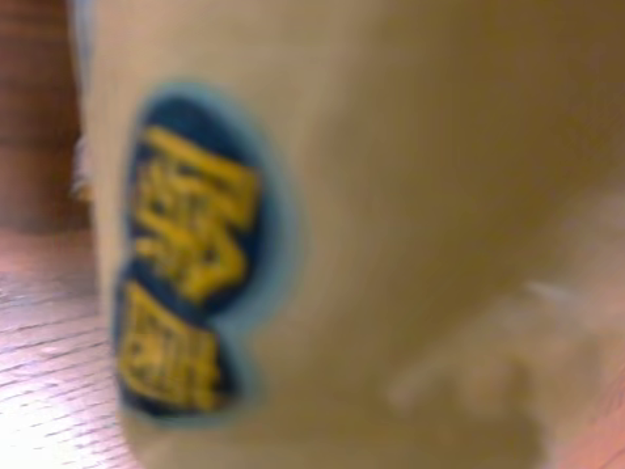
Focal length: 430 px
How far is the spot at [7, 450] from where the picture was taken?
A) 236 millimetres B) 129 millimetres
B) 129 millimetres
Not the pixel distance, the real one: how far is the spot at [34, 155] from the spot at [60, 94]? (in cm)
2.0 centimetres
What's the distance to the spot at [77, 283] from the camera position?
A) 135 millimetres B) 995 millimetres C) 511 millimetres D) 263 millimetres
A) 135 millimetres
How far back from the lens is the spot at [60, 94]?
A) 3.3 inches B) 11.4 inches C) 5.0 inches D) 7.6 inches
C) 5.0 inches
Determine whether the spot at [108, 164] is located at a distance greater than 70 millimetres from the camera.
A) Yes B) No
A) Yes
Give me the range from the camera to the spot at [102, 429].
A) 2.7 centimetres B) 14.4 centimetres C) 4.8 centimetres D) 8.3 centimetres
B) 14.4 centimetres
